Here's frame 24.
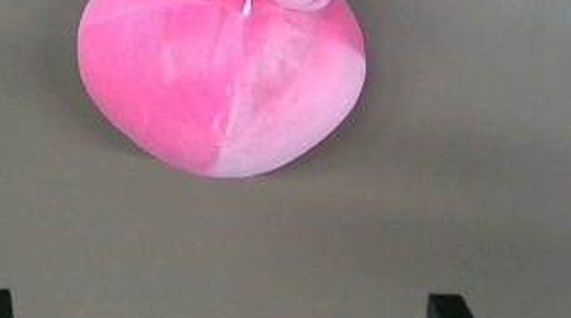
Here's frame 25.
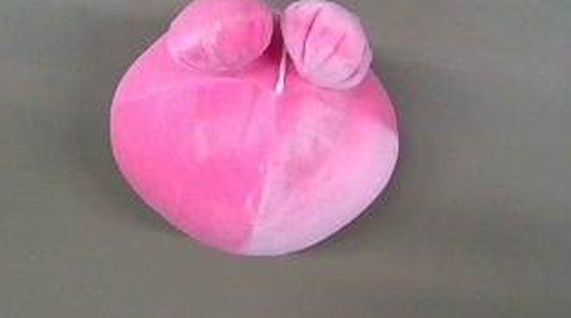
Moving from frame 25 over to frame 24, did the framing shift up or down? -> down
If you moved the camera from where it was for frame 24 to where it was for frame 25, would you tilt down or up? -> up
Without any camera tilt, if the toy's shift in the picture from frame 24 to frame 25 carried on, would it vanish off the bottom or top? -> bottom
